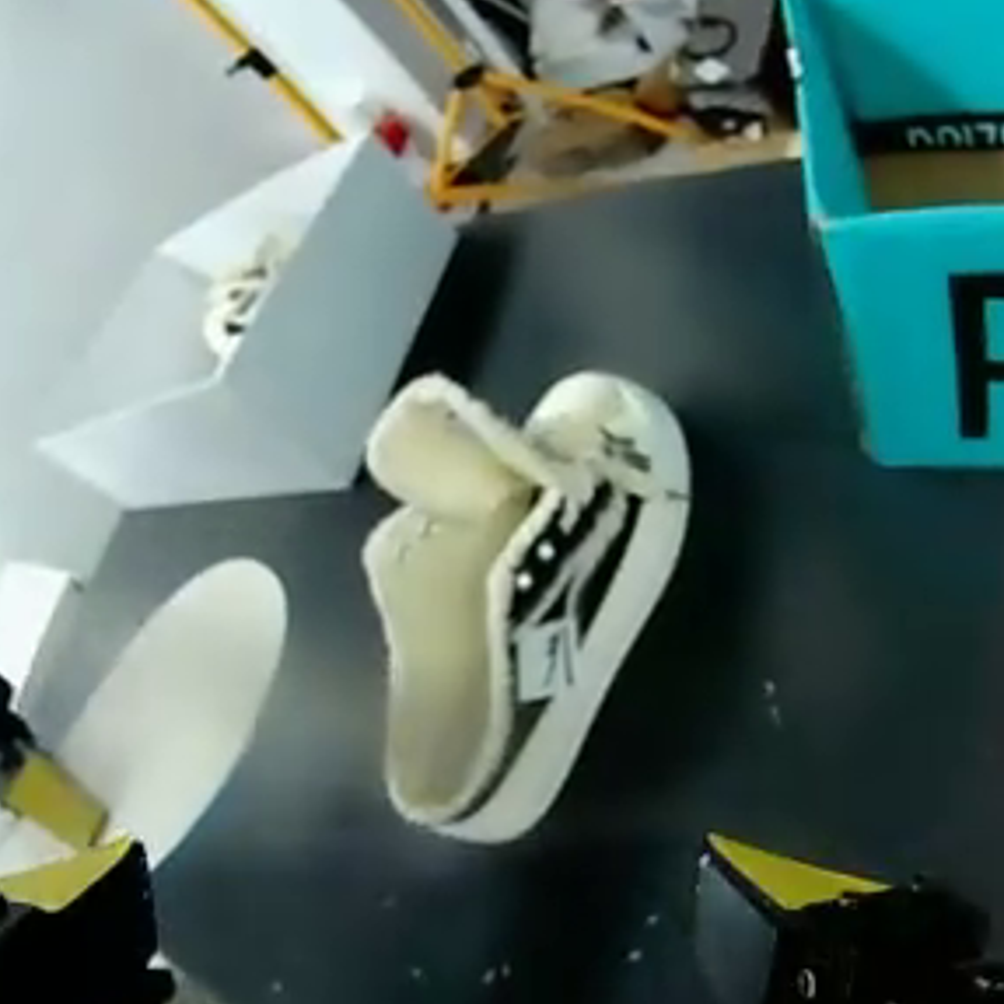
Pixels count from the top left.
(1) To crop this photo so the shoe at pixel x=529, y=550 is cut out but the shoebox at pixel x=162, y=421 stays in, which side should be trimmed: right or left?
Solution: Right
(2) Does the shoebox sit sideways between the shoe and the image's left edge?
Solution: Yes
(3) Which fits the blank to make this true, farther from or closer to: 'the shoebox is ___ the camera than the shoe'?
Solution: Farther from
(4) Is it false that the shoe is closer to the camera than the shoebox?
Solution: No
